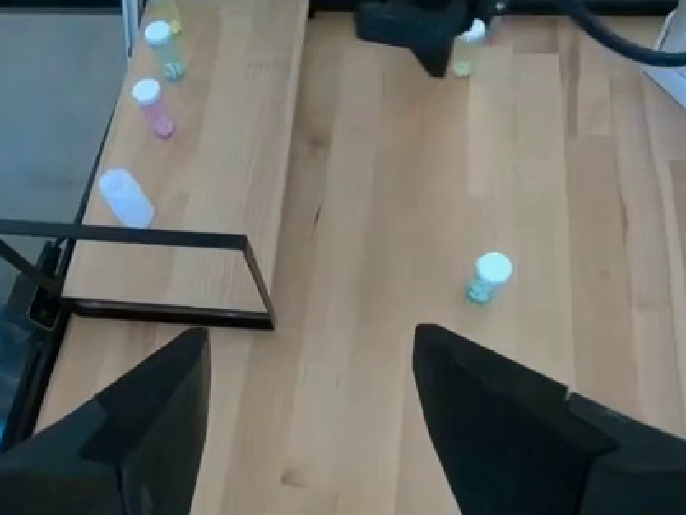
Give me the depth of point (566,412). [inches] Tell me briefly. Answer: The camera is separated from point (566,412) by 2.8 in.
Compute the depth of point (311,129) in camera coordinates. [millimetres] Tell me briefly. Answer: The depth of point (311,129) is 592 mm.
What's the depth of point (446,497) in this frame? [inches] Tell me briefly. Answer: From where the picture was taken, point (446,497) is about 17.4 in away.
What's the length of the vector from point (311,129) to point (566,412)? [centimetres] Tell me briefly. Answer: Point (566,412) lies at a distance from point (311,129) of about 54.9 cm.
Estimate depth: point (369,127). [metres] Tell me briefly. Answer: The z-distance from the camera to point (369,127) is 0.591 m.
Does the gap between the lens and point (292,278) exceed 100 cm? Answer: no
